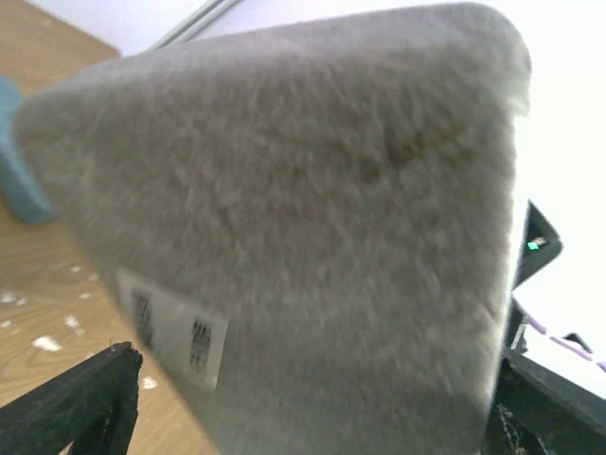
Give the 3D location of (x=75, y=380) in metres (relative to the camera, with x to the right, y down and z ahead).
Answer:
(-0.044, 0.029, 0.071)

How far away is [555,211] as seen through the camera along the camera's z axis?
0.63m

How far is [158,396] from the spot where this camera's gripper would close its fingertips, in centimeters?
38.9

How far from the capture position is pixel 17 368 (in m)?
0.30

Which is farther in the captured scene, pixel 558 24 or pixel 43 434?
pixel 558 24

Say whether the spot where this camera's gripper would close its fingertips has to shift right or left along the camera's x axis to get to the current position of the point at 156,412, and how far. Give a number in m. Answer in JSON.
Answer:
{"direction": "left", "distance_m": 0.159}

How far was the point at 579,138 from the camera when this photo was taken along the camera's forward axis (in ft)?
1.97

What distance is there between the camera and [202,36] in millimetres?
780

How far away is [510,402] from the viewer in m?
0.08

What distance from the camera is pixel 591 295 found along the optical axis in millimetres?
642

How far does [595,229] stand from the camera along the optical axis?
2.046 feet

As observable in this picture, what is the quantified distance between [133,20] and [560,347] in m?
0.84

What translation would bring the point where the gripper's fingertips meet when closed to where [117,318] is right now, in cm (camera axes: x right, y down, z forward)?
(-20.9, 6.5, 32.3)

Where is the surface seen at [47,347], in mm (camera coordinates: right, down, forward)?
(-230, 105, 334)

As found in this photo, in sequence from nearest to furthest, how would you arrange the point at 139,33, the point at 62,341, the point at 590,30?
1. the point at 62,341
2. the point at 590,30
3. the point at 139,33

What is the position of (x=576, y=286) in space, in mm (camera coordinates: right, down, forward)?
(482, 97, 646)

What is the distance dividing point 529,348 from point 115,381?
33.3cm

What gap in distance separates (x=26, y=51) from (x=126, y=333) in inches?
16.14

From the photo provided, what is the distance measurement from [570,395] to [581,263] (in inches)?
28.48

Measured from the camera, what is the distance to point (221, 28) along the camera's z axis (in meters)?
0.77

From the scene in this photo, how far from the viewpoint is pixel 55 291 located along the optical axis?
367mm

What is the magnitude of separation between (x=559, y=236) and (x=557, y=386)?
19.4 centimetres

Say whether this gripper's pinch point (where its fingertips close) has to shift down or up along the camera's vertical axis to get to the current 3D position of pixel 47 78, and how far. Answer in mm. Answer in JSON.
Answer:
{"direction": "up", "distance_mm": 249}

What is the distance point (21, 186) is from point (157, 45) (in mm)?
548

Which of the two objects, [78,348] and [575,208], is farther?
[575,208]

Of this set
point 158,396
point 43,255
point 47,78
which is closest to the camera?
point 43,255

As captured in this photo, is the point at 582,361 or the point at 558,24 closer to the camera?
the point at 582,361
